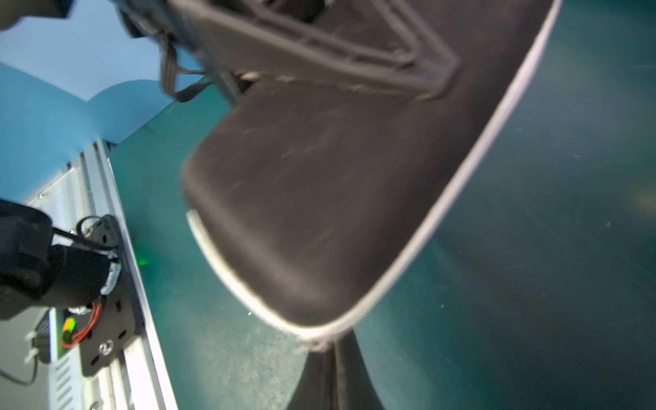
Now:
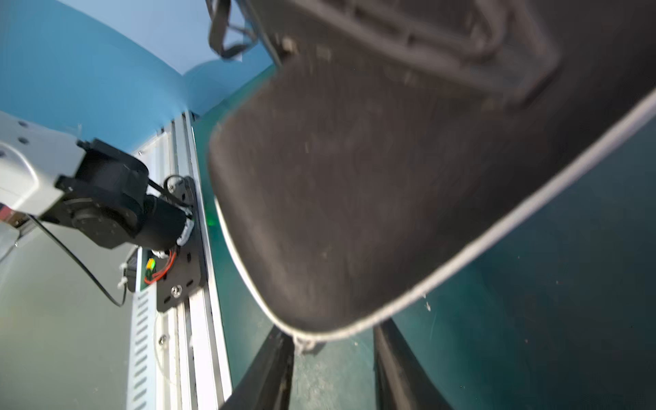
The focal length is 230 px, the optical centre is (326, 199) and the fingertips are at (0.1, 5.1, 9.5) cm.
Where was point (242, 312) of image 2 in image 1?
[188, 349]
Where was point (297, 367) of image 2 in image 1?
[253, 389]
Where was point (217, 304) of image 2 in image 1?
[159, 349]
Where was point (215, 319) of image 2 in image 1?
[158, 366]
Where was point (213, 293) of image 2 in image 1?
[152, 338]
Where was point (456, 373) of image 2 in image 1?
[392, 349]
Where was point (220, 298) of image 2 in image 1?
[161, 341]
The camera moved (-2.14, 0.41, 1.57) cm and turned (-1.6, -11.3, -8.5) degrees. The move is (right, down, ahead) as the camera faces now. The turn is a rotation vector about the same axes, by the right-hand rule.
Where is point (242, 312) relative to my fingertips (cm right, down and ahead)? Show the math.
Match in image 1: (188, 349)
Lens distortion: small, but non-square pixels can throw off triangulation
Depth by eye ≈ 26.7 cm
Right of the camera ≈ -9.8 cm
Down from the camera ≈ 12.3 cm
Offset = (right, down, depth) − fingertips = (-9.8, 12.3, 26.7) − (0.1, 5.1, 9.5) = (-9.9, 7.2, 17.2) cm
Between the fingers? no
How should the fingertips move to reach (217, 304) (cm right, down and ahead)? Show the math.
Match in image 1: (159, 349)
Lens distortion: small
Without the rotation = (159, 349) rotated by (1.6, 11.3, 8.5) degrees = (206, 304)
Disparity in x = 206 − 217 = -11 px
Pixels from centre = 206 − 326 = -120 px
Depth = (focal length × move right − pixels from centre × move ahead) ÷ disparity = (230 × (-2.14) − (-120) × 1.57) ÷ (-11) = (-492.2 − (-188.4)) ÷ (-11) = -303.8 ÷ (-11) = 27.6 cm
Right of the camera ≈ -13.1 cm
Down from the camera ≈ 11.9 cm
Offset = (right, down, depth) − fingertips = (-13.1, 11.9, 27.6) − (0.1, 5.1, 9.5) = (-13.2, 6.8, 18.1) cm
Between the fingers? no
